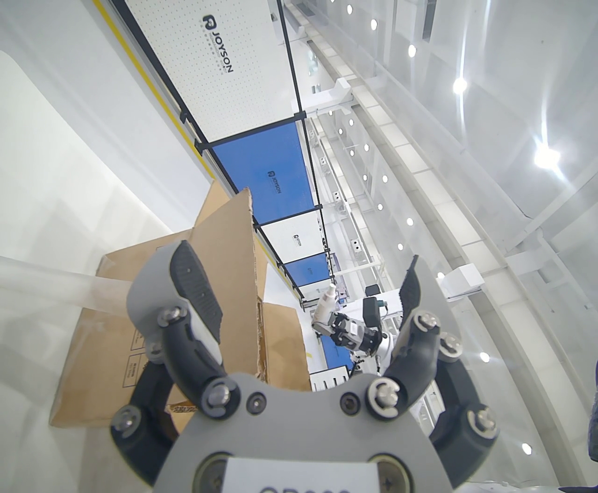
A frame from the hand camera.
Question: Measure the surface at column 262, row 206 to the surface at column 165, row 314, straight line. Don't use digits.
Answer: Ten feet.

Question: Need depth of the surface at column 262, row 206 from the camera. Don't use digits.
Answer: Ten feet.

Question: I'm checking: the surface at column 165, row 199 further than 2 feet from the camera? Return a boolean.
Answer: True

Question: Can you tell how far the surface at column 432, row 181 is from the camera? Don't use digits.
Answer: Seventeen feet.

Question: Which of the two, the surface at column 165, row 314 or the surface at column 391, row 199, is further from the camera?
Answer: The surface at column 391, row 199.

